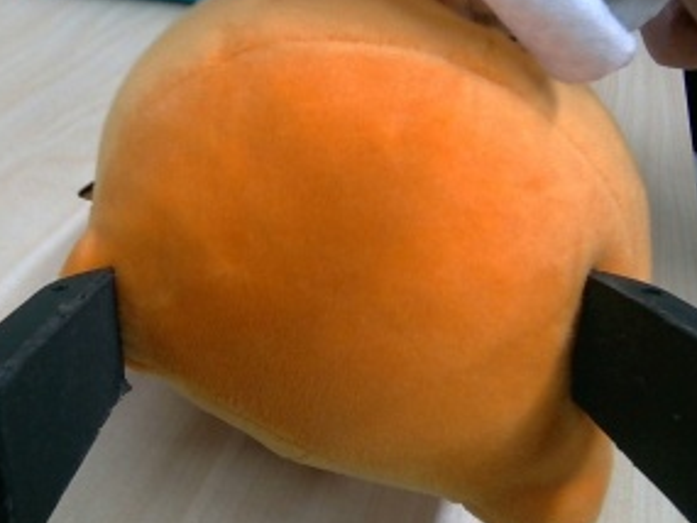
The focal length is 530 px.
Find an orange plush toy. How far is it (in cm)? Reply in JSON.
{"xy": [370, 196], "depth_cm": 7.4}
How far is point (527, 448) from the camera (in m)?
0.086
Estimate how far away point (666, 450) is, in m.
0.072
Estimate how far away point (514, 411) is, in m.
0.083
